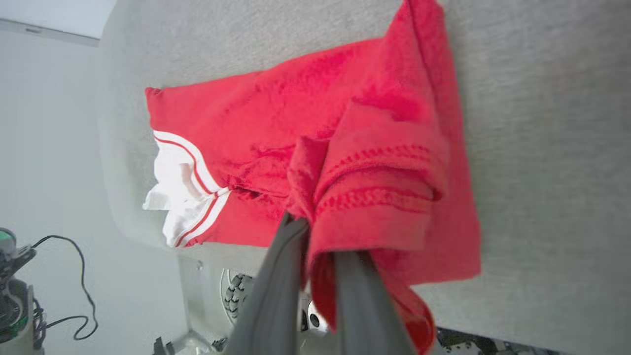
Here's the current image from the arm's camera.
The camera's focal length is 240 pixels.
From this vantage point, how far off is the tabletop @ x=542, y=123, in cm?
Depth: 10.4 centimeters.
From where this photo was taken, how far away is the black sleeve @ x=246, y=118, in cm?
I'd need a view that shows the black sleeve, and this one doesn't.
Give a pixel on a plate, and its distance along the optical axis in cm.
I don't see a plate.
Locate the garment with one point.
x=296, y=108
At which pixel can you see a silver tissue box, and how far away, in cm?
This photo doesn't show any silver tissue box.
